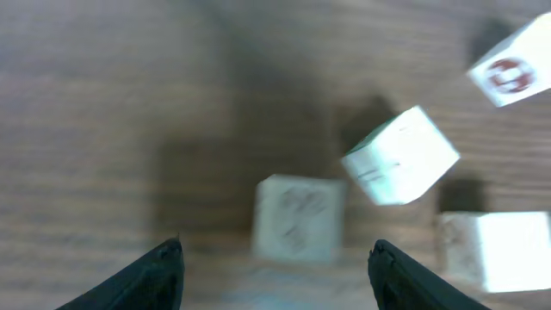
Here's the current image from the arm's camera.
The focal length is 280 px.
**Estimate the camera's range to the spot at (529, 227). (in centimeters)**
~12.0 cm

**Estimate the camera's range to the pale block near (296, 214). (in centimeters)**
~10.9 cm

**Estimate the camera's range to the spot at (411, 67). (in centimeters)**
~16.2 cm

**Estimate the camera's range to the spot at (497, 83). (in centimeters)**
~15.6 cm

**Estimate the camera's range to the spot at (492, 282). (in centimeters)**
~11.5 cm

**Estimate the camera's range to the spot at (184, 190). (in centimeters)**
~13.3 cm

